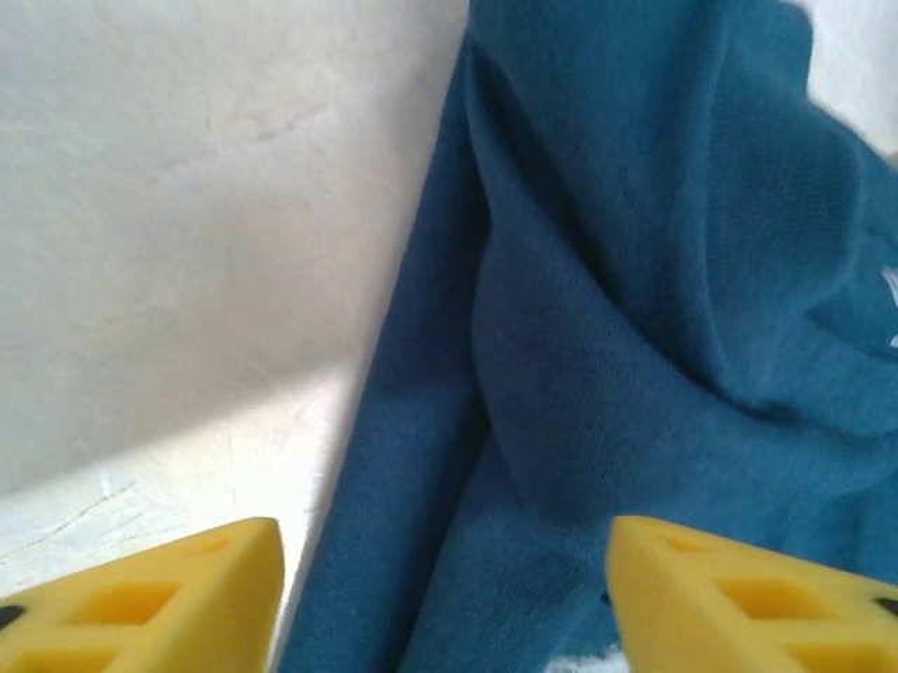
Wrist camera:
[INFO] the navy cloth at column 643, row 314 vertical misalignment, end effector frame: 2.8 cm up
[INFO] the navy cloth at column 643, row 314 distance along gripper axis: 3.4 cm
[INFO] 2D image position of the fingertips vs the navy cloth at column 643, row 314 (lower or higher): lower
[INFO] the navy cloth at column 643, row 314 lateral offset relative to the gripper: 4.0 cm right
